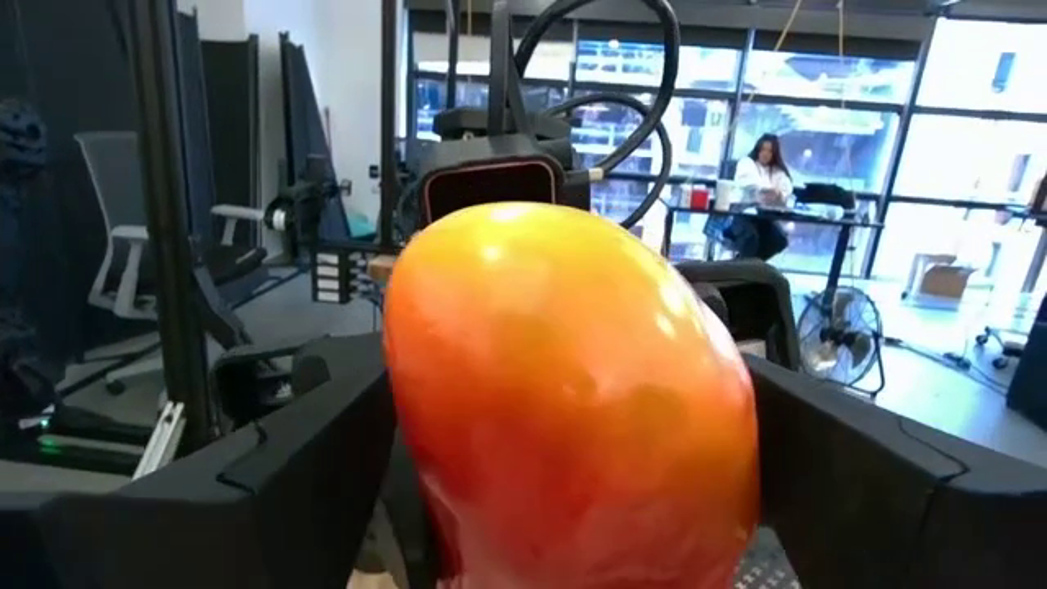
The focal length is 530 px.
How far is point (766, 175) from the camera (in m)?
4.039
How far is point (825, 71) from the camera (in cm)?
410.7
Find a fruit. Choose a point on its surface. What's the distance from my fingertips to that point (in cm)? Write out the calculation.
Where the fingertips would meet: at (571, 381), depth ≈ 10.9 cm
Fruit: at (573, 386), depth ≈ 7.0 cm
Ahead = object depth − fingertip depth = 7.0 − 10.9 = -3.9 cm
Right of the fingertips ≈ -0.4 cm
Down from the fingertips ≈ -0.6 cm
Total distance = √(ahead² + right² + down²) = √((-3.9)² + (-0.4)² + (-0.6)²) = 4.0 cm
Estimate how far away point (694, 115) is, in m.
4.343
